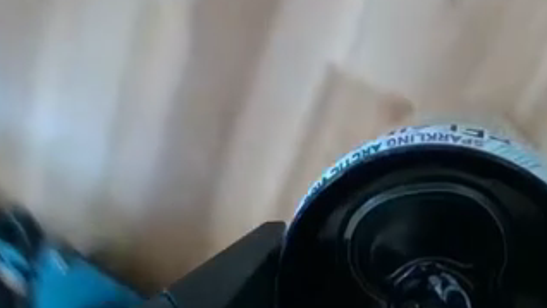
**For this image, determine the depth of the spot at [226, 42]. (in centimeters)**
about 27.1 cm

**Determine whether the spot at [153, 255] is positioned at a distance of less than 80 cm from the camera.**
yes

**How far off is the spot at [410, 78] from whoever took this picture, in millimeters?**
about 234 mm

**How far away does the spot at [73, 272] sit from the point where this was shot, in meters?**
about 0.332 m

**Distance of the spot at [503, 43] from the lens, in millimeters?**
about 212 mm

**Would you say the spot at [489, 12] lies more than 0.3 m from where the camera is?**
no

